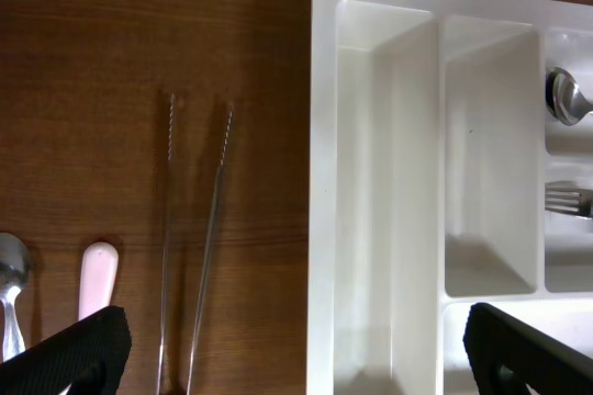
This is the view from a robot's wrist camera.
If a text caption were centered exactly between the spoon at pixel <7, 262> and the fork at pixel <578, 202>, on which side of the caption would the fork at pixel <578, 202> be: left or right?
Right.
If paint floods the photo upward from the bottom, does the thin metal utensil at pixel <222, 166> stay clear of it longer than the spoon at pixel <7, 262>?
Yes.
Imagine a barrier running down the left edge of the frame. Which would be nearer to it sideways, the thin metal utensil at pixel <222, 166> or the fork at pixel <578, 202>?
The thin metal utensil.
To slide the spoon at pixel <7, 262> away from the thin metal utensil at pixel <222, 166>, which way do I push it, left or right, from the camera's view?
Left.
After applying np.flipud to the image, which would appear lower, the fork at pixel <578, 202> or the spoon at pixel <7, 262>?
The fork.
